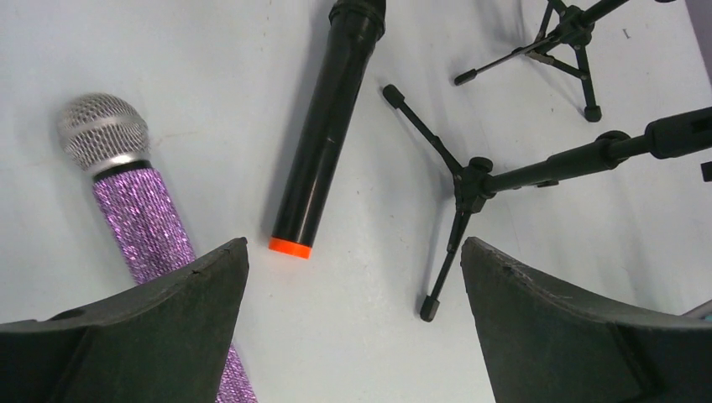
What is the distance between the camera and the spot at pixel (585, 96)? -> Somewhere near 413 mm.
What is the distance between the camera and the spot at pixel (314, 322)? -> Somewhere near 294 mm.
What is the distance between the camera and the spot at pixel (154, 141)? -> Somewhere near 273 mm.
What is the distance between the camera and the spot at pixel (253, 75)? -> Somewhere near 305 mm.
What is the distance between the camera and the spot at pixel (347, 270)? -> Somewhere near 309 mm.
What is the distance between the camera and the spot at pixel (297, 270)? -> Somewhere near 295 mm.
